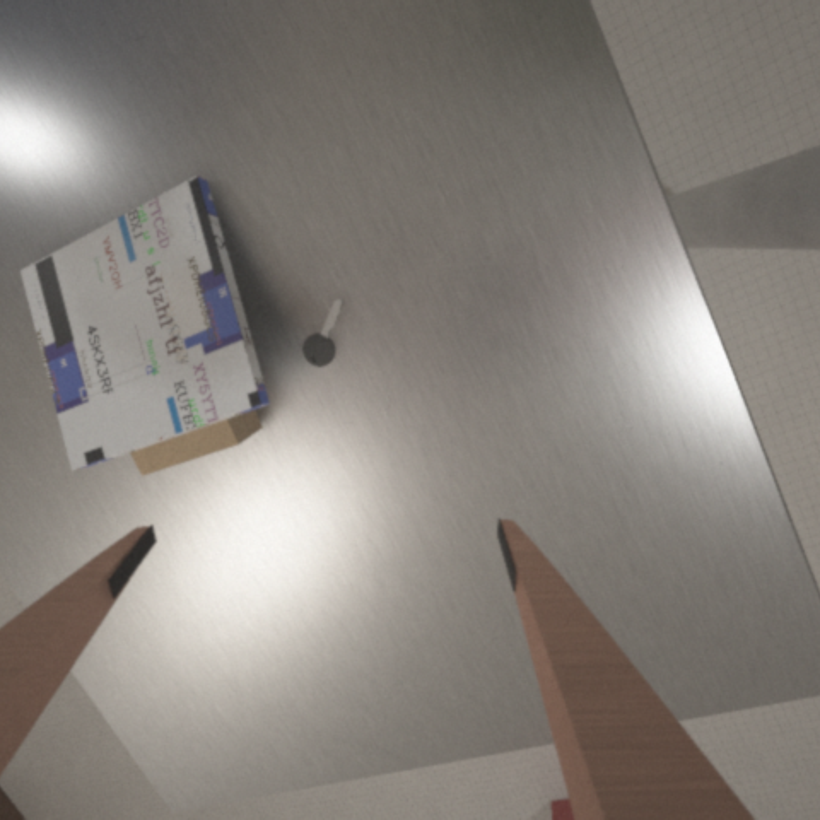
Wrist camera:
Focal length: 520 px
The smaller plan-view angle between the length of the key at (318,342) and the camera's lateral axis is 79°.
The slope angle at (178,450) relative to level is 0°.
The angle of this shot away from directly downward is 21°.
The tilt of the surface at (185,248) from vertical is 74°.
